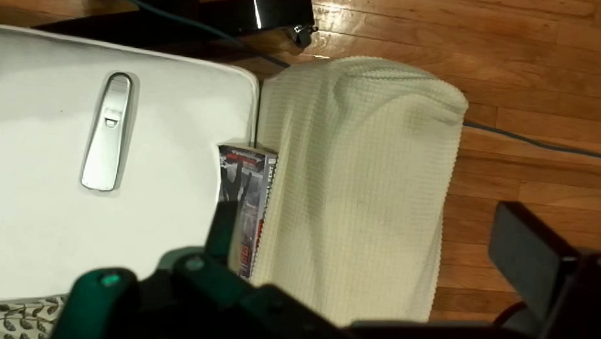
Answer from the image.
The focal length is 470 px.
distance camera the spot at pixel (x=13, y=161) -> Around 64.1 cm.
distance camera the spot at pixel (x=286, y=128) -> Around 63.7 cm.
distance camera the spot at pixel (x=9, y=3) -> Around 109.2 cm.
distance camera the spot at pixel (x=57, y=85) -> Around 64.5 cm.
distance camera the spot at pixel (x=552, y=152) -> Around 142.5 cm.
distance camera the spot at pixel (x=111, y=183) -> Around 66.5 cm.
